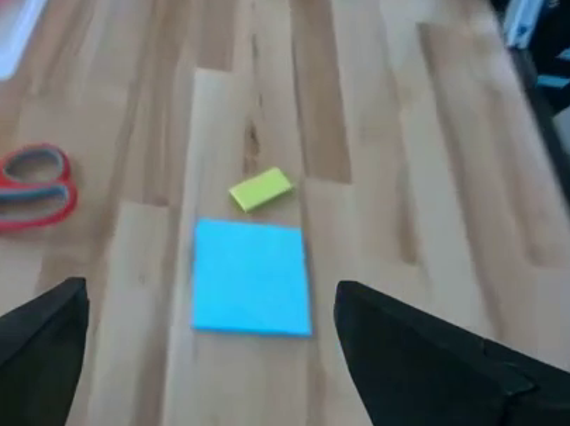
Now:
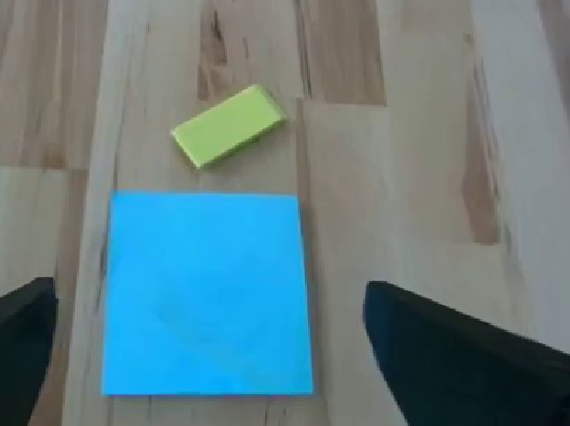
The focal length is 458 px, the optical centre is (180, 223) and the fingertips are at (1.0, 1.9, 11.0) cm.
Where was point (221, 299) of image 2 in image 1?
[258, 281]
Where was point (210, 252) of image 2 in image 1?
[252, 256]
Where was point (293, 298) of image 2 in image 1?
[298, 283]
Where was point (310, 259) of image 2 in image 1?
[308, 265]
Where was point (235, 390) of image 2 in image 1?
[266, 328]
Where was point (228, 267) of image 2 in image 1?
[262, 265]
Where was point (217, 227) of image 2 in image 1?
[256, 243]
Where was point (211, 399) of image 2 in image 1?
[252, 336]
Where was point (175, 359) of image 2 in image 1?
[232, 311]
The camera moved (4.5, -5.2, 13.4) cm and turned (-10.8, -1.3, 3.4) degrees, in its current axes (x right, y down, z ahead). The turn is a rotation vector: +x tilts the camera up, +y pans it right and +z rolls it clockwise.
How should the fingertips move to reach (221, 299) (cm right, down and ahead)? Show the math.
Match in image 1: (258, 281)
Lens distortion: small
Corrected for the turn = (258, 281) rotated by (10.8, 1.3, -3.4) degrees = (269, 189)
Disparity in y = 189 - 299 = -110 px
Pixels from centre = 189 - 223 = -34 px
Depth = (focal length * move down - pixels from centre * move ahead) / disparity = (458 * (-5.2) - (-34) * 13.4) / (-110) = (-2381.6 - (-455.6)) / (-110) = -1926 / (-110) = 17.5 cm
Right of the camera = (x - centre x) * depth / focal length = (221 - 180) * 17.5 / 458 = 1.6 cm
Down from the camera = (y - centre y) * depth / focal length = (299 - 223) * 17.5 / 458 = 2.9 cm
Offset = (right, down, depth) - fingertips = (1.6, 2.9, 17.5) - (1.0, 1.9, 11.0) = (0.6, 1.0, 6.5) cm
If I closed now, would that point be between the fingertips? no
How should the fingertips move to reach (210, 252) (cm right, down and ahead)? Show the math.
Match in image 1: (252, 256)
Lens distortion: small
Corrected for the turn = (252, 256) rotated by (10.8, 1.3, -3.4) degrees = (262, 165)
Disparity in y = 165 - 252 = -87 px
Pixels from centre = 165 - 223 = -58 px
Depth = (focal length * move down - pixels from centre * move ahead) / disparity = (458 * (-5.2) - (-58) * 13.4) / (-87) = (-2381.6 - (-777.2)) / (-87) = -1604.4 / (-87) = 18.4 cm
Right of the camera = (x - centre x) * depth / focal length = (210 - 180) * 18.4 / 458 = 1.2 cm
Down from the camera = (y - centre y) * depth / focal length = (252 - 223) * 18.4 / 458 = 1.2 cm
Offset = (right, down, depth) - fingertips = (1.2, 1.2, 18.4) - (1.0, 1.9, 11.0) = (0.2, -0.7, 7.4) cm
If I closed now, would that point be between the fingertips? no
